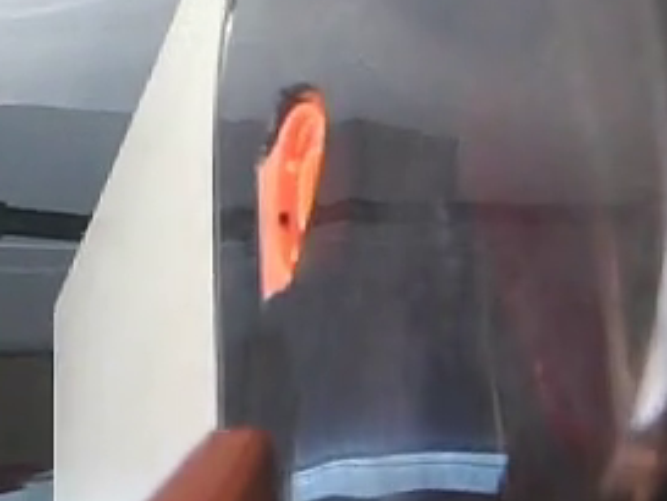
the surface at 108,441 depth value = 700 mm
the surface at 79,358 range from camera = 801 mm
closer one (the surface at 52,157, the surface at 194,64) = the surface at 194,64
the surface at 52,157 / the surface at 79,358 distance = 201 mm
